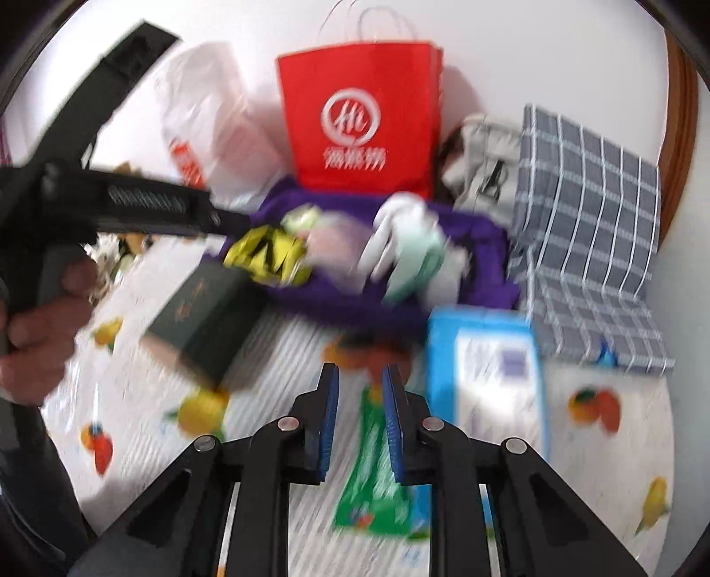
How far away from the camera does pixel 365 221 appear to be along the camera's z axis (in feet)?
1.287

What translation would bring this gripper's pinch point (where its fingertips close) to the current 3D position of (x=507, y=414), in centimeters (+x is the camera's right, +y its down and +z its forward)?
(9.4, 3.6, 1.9)

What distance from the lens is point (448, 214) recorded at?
0.362 metres

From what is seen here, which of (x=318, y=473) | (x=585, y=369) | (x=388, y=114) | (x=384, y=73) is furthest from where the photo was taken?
(x=388, y=114)

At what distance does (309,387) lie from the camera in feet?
0.766

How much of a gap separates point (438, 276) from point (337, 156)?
271 millimetres

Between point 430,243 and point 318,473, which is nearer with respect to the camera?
point 318,473

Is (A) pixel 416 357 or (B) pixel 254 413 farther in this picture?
(A) pixel 416 357

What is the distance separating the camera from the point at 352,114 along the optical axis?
1.047ft

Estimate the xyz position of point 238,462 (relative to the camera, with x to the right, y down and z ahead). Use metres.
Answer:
(-0.035, 0.046, 0.063)

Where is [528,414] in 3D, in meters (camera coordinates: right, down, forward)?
(0.111, 0.075, 0.146)

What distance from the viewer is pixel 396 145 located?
337 millimetres

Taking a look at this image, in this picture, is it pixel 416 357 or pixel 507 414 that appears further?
pixel 416 357

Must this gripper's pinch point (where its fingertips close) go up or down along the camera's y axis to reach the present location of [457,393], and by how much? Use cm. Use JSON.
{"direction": "down", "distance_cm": 2.2}

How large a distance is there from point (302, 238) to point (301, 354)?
13.9 centimetres

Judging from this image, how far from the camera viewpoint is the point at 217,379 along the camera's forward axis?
0.228 meters

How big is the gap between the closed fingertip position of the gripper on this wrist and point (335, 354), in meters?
0.129

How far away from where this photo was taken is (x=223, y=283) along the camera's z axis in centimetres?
23.8

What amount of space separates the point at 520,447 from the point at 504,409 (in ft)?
0.344

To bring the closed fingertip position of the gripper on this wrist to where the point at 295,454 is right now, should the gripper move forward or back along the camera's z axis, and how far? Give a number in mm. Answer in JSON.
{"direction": "back", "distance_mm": 62}

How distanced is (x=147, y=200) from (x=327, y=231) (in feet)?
0.823

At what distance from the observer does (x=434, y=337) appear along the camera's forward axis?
0.194 metres

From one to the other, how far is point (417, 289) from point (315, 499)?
194 millimetres

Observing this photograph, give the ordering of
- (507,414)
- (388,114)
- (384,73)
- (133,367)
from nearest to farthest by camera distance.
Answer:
(507,414), (133,367), (384,73), (388,114)

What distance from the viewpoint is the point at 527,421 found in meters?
0.143

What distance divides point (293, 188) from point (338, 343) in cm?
30.4

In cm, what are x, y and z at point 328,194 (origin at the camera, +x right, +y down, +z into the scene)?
(-5.1, -16.9, 40.6)
